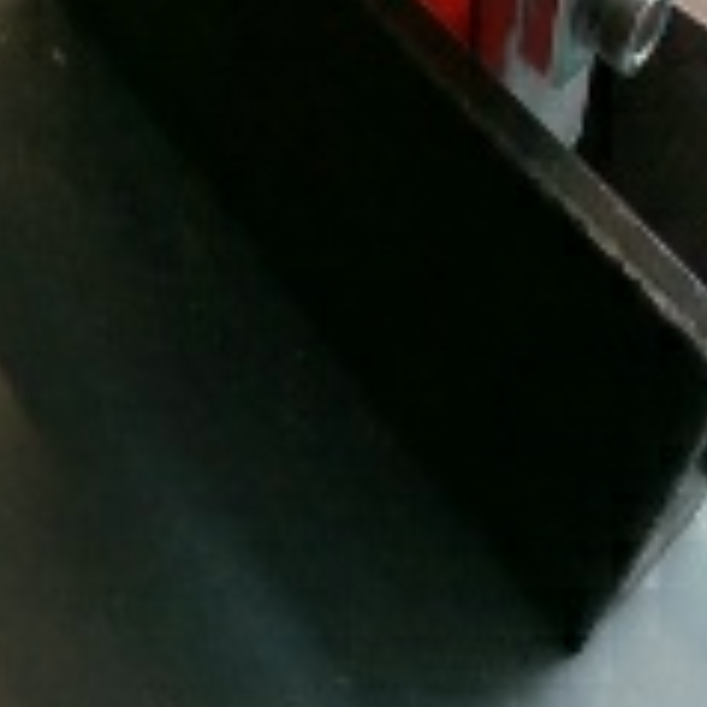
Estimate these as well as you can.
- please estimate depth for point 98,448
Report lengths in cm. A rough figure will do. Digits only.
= 9
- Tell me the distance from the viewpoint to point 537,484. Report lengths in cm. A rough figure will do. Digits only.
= 10
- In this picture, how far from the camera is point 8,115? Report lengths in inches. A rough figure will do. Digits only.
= 5
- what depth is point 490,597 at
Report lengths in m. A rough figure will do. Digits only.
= 0.11
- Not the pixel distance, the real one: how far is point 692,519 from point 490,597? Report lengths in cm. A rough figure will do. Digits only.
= 8
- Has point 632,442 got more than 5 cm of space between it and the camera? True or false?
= true
